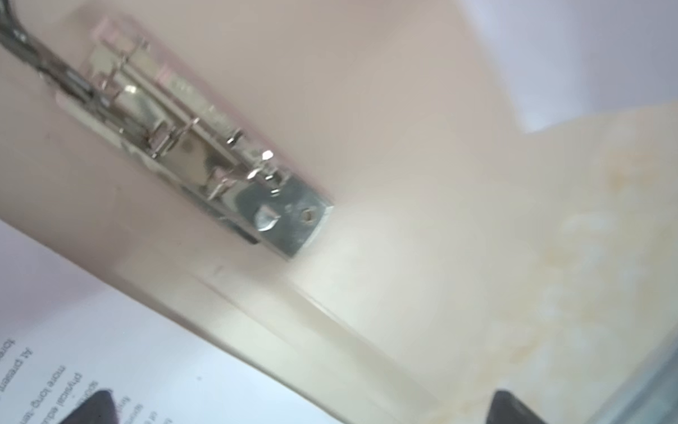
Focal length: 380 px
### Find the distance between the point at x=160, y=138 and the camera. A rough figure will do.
0.13 m.

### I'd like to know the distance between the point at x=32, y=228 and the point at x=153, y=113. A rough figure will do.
0.06 m.

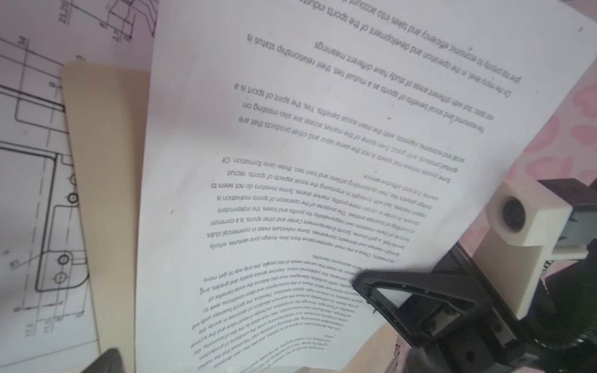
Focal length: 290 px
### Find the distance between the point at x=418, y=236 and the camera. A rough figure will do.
0.21 m.

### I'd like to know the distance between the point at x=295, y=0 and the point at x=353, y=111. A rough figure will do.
0.06 m.

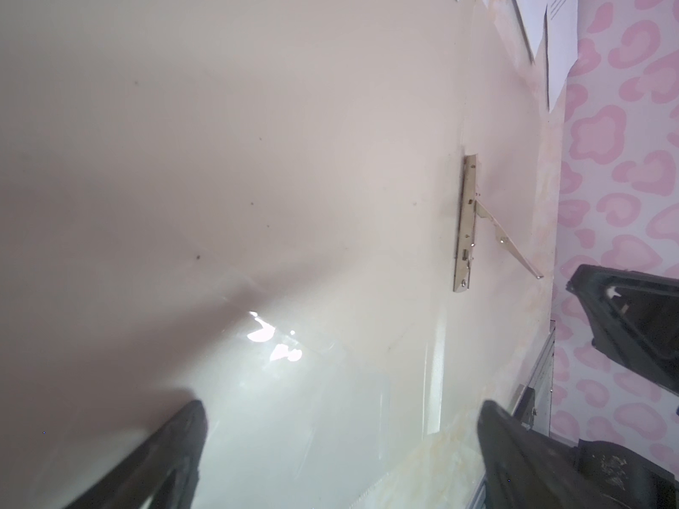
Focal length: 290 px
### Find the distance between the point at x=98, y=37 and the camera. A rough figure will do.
0.07 m.

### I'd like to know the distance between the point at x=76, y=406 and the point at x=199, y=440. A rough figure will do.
0.03 m.

